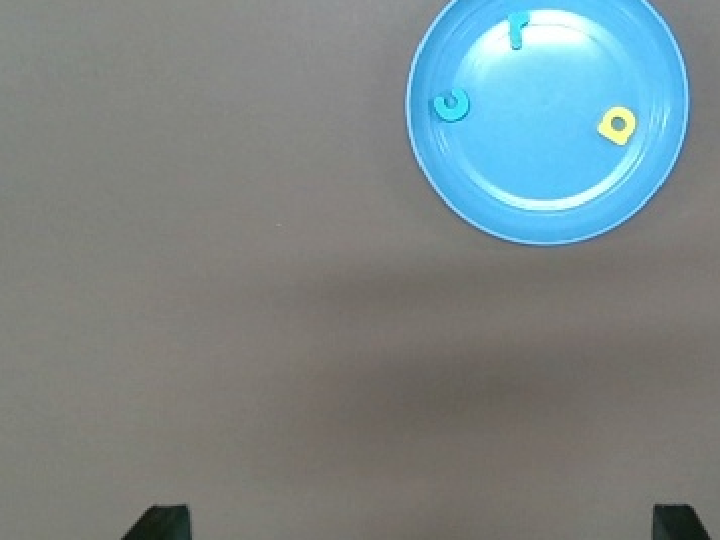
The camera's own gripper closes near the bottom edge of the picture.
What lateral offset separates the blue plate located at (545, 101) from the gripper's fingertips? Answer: right by 0.06 m
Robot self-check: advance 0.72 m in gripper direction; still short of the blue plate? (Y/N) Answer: N
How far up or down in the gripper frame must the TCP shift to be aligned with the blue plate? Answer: up by 0.12 m
